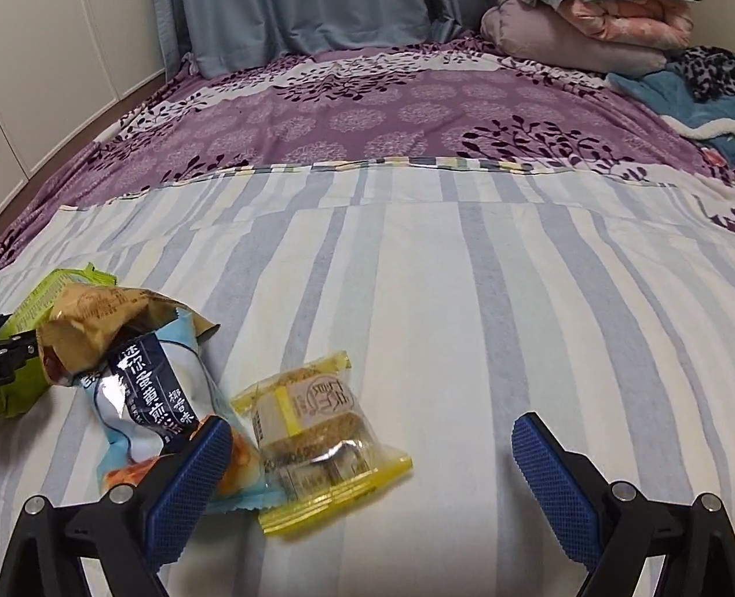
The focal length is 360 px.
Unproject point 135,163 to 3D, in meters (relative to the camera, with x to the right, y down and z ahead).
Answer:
(-0.497, -0.297, 0.607)

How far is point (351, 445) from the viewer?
0.375ft

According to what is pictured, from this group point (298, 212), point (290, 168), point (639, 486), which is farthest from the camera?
point (290, 168)

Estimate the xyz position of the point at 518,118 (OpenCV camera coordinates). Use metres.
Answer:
(0.262, -0.318, 0.528)

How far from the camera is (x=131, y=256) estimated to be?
0.276 metres

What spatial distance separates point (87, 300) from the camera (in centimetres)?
11.7

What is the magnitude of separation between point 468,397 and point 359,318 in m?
0.070

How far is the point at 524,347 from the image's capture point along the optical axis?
0.522 ft

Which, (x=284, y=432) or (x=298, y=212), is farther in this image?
(x=298, y=212)

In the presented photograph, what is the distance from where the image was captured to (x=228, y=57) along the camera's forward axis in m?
0.977

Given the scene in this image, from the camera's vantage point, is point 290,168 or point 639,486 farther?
point 290,168

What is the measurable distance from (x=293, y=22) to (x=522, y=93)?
0.835 meters

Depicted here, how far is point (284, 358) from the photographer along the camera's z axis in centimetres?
17.0

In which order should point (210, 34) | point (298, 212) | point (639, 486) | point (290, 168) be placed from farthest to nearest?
point (210, 34) → point (290, 168) → point (298, 212) → point (639, 486)

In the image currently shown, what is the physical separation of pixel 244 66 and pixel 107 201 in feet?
2.627

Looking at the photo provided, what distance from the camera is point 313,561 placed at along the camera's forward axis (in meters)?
0.103

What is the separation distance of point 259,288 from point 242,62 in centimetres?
118.5

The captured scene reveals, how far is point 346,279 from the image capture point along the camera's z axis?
0.208 meters

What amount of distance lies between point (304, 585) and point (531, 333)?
152 millimetres

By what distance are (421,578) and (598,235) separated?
24.9 centimetres

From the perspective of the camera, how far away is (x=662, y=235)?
0.729ft

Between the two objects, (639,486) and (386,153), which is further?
(386,153)

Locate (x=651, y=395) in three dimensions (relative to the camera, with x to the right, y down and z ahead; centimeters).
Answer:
(13.6, 4.4, 12.6)
